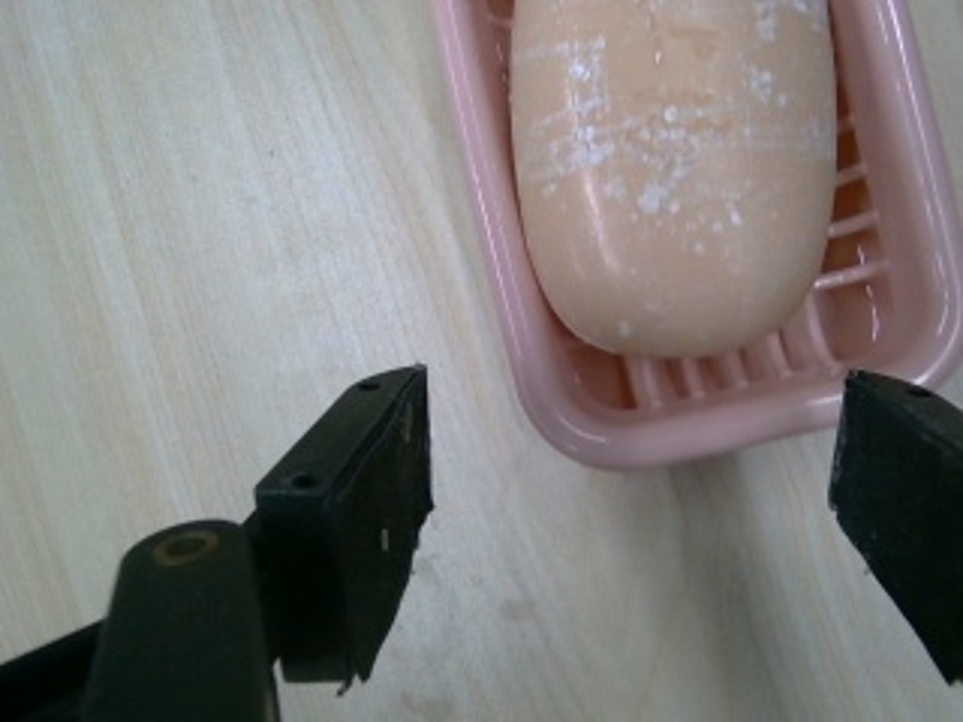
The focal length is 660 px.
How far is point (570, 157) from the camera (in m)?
0.111
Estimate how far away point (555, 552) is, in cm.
15.5
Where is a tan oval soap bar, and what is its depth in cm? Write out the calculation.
Pixel: (672, 91)
Opposite edges: (519, 178), (832, 178)
Span in pixels = 832 − 519 = 313 px
Physical span ≈ 5.4 cm
Distance from the camera = focal length × physical span / span in pixels = 660 × 5.4 / 313 = 11.4 cm
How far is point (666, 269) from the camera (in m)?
0.109
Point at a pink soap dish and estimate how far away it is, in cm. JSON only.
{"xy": [627, 413], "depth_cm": 12.4}
